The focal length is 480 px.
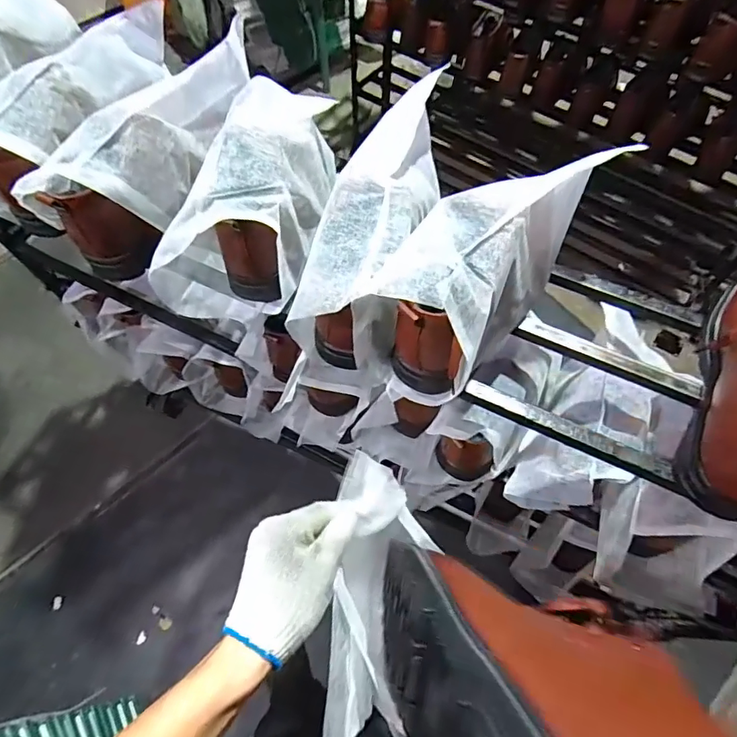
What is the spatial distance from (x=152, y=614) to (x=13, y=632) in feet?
1.319

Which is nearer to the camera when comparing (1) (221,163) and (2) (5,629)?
(1) (221,163)

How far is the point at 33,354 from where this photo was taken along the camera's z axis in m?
1.801

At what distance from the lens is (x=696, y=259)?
202.7 centimetres

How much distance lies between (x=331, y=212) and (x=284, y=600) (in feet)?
1.151

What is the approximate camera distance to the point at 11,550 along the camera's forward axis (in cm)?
157.0

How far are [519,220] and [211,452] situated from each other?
4.577 feet

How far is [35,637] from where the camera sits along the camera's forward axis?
4.542 ft

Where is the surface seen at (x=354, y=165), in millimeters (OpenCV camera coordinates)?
(-15, -209, 492)

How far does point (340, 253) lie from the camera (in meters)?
0.464

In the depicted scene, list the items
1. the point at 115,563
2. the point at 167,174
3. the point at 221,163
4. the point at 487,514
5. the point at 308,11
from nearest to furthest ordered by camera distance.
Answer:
the point at 221,163 < the point at 167,174 < the point at 487,514 < the point at 115,563 < the point at 308,11

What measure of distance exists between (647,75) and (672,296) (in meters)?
0.991

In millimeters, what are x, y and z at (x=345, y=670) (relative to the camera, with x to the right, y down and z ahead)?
(-19, 253, 400)

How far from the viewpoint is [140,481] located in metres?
1.594

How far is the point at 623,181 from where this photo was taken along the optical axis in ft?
7.386

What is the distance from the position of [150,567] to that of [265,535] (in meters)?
1.312

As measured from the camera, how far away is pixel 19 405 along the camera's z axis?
1.723 metres

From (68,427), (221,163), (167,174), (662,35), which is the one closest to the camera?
(221,163)

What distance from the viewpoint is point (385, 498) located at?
1.614 feet

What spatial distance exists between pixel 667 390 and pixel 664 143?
1353mm

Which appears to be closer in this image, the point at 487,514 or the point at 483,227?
the point at 483,227

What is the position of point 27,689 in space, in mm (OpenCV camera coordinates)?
(-927, 874, 1301)

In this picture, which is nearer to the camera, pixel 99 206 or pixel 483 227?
pixel 483 227
